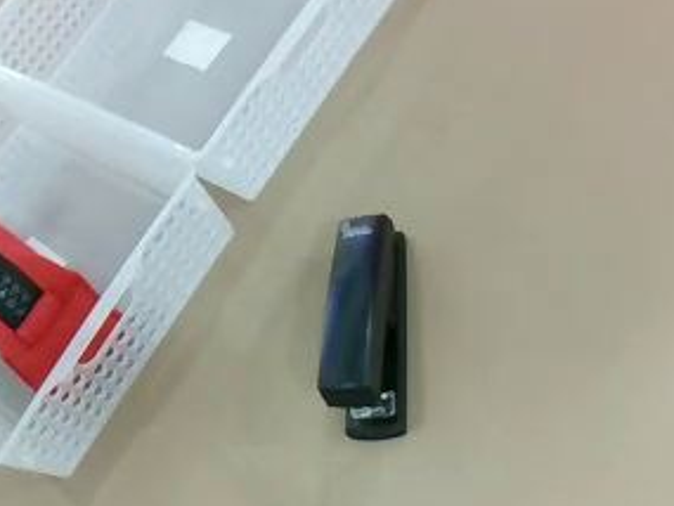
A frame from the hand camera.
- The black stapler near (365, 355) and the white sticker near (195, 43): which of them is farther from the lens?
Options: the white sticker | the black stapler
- the white sticker
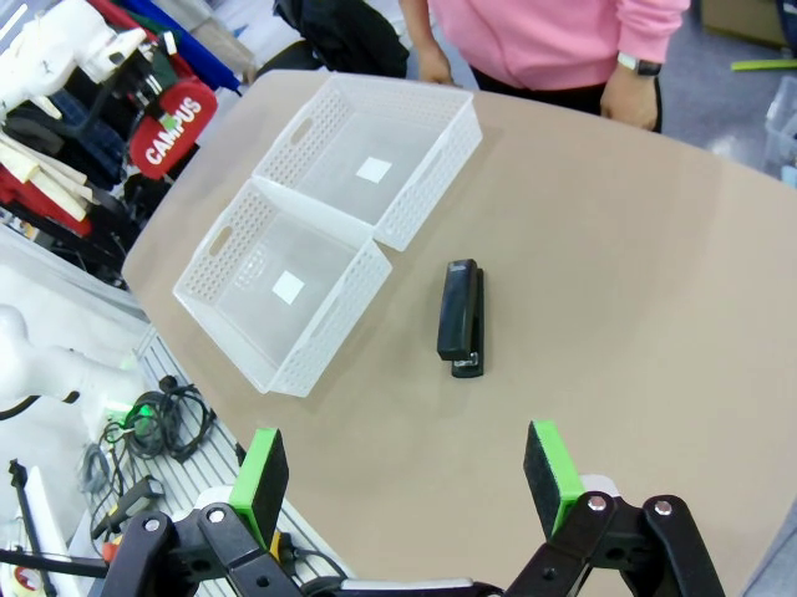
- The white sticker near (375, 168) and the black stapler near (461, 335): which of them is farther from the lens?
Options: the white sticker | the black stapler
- the white sticker
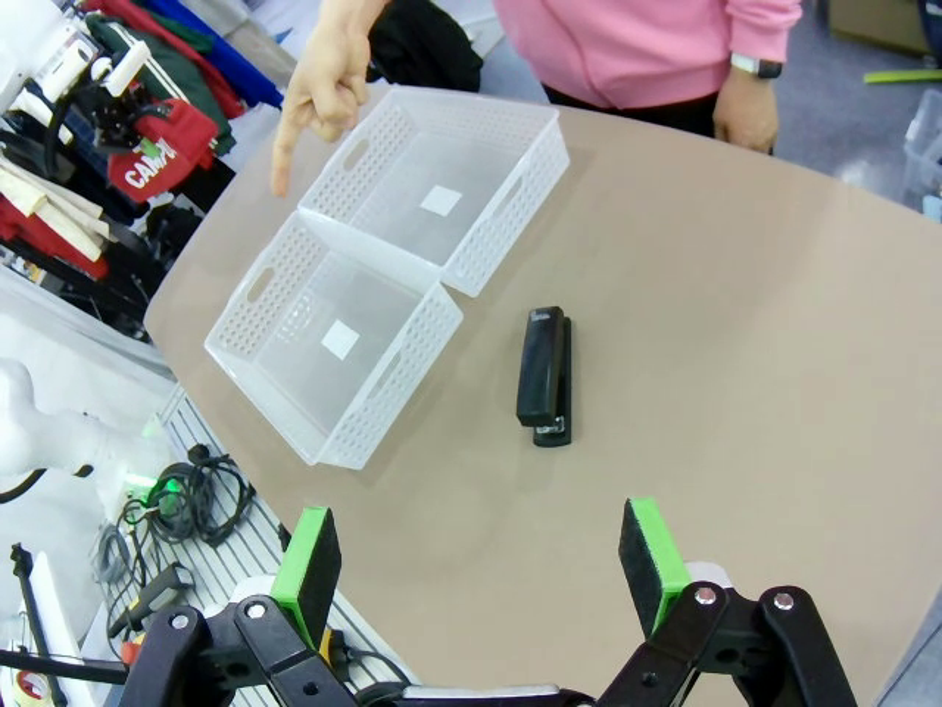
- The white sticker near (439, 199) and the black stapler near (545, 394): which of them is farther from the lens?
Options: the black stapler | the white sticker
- the white sticker
